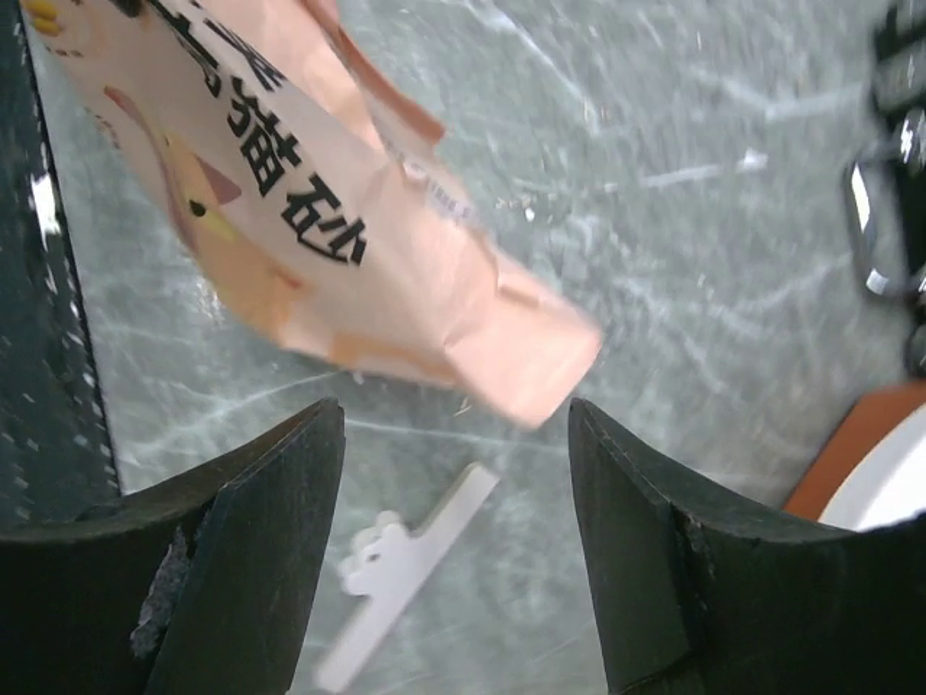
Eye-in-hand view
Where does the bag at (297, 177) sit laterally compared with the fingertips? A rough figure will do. Roughly 5 centimeters left for the bag at (297, 177).
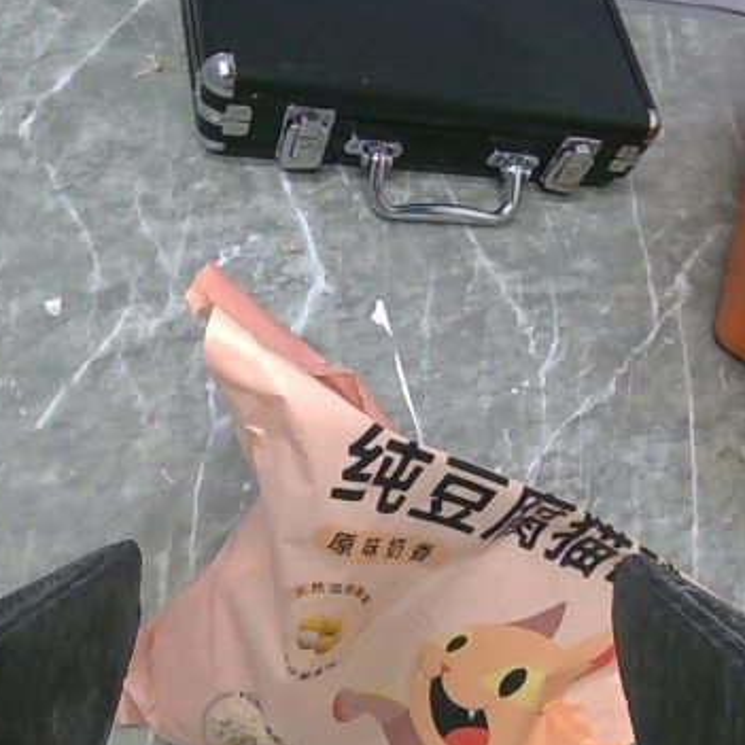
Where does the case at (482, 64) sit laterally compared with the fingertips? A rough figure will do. Roughly 5 centimeters right for the case at (482, 64).
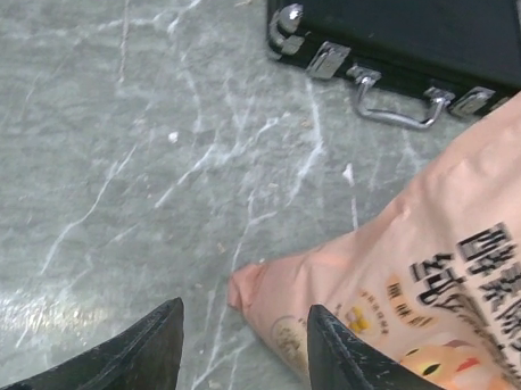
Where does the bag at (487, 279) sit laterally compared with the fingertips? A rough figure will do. Roughly 11 centimeters right for the bag at (487, 279).
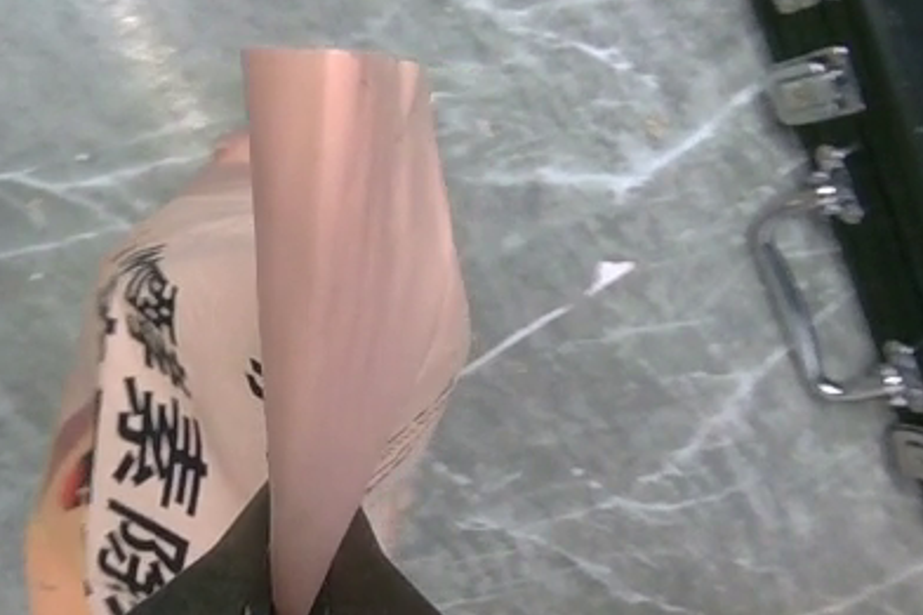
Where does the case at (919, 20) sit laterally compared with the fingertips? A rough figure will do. Roughly 23 centimeters right for the case at (919, 20).
